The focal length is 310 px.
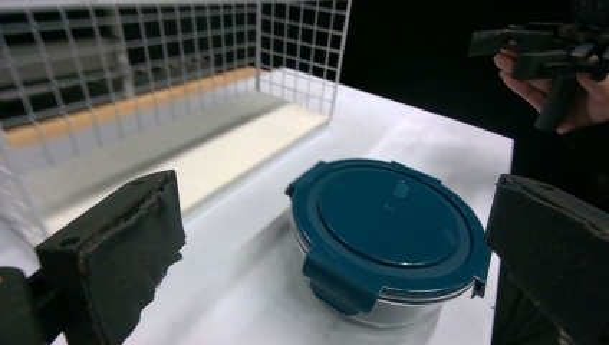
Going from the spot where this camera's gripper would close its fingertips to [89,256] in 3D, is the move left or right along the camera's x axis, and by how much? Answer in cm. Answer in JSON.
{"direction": "left", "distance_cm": 4.8}

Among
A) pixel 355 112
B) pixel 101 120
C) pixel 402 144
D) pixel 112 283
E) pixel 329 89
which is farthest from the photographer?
pixel 329 89

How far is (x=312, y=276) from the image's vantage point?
0.636ft

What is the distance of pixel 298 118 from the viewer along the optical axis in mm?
483

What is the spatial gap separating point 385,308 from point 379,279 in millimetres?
27

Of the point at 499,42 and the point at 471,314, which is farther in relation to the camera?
the point at 499,42

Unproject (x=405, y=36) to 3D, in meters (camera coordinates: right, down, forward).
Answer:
(0.242, -0.318, 0.728)

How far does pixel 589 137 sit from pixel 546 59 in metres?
0.153

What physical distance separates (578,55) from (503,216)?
284 millimetres

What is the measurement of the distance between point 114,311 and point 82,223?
1.9 cm

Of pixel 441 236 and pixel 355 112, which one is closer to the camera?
pixel 441 236

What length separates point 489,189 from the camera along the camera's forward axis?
405mm

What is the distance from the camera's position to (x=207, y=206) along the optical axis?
1.023 feet

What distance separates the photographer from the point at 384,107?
1.997 ft

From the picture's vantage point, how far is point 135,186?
0.078m

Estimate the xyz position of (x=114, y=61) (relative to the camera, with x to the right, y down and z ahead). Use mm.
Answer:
(-277, -163, 453)

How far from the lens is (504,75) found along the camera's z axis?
379mm

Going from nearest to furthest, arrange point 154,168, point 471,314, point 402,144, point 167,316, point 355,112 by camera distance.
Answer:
point 167,316 → point 471,314 → point 154,168 → point 402,144 → point 355,112

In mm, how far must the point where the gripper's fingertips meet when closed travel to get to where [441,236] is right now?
143

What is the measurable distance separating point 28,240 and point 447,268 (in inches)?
12.24

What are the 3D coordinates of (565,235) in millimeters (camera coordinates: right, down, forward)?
(55, 13, 65)

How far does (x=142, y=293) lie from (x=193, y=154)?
31.1 centimetres

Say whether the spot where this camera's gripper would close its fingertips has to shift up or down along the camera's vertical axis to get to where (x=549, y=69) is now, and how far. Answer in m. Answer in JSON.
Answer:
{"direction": "up", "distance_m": 0.097}

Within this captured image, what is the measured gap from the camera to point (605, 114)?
334 mm

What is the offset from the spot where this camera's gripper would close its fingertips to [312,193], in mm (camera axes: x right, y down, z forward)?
(-3, 10, 131)

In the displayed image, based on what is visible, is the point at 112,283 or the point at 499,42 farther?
the point at 499,42

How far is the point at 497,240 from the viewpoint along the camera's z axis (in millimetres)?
84
